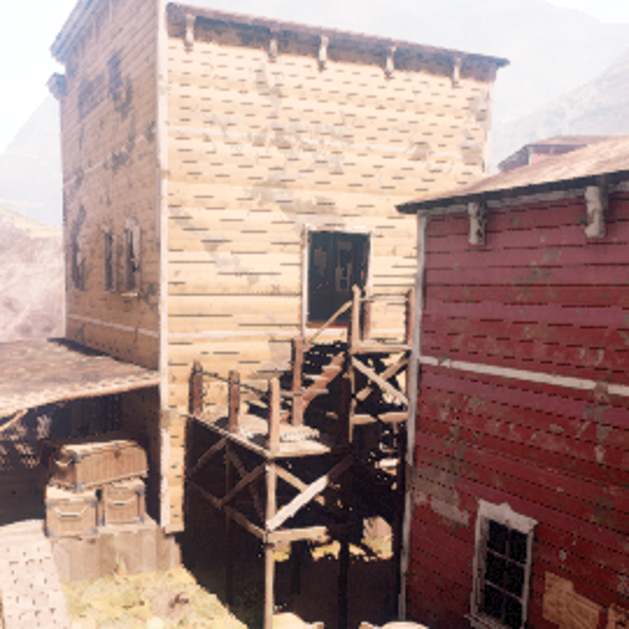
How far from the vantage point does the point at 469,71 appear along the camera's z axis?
18285 millimetres

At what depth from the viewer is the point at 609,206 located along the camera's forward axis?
8173mm

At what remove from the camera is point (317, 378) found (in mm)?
14546

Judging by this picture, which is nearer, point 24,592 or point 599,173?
point 599,173

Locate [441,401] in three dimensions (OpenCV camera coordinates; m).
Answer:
(1.68, 1.24, 10.36)

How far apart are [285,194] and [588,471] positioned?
9.61 m

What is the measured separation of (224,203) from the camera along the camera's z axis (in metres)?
15.5

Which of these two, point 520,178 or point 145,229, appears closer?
point 520,178

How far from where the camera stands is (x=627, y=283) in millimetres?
7919

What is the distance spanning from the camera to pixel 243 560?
15.8 metres

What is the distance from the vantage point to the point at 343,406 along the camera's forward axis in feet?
41.0

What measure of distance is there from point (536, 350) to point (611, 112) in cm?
8505

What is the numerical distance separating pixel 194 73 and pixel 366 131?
159 inches

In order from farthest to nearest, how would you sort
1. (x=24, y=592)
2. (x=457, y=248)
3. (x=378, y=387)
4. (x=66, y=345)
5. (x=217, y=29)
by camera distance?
(x=66, y=345) > (x=378, y=387) > (x=217, y=29) > (x=24, y=592) > (x=457, y=248)

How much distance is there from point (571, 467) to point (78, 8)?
16.9 meters

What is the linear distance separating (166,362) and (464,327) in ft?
23.0

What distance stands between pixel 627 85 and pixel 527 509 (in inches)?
3463

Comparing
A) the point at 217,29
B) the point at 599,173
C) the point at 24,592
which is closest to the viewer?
the point at 599,173

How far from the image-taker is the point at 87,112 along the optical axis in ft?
66.2

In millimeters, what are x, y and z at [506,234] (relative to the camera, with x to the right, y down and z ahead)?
(2233, -896, 9420)

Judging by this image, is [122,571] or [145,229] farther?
[145,229]

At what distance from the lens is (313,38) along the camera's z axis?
16.3 metres

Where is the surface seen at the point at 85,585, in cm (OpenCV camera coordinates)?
(-458, 539, 1384)
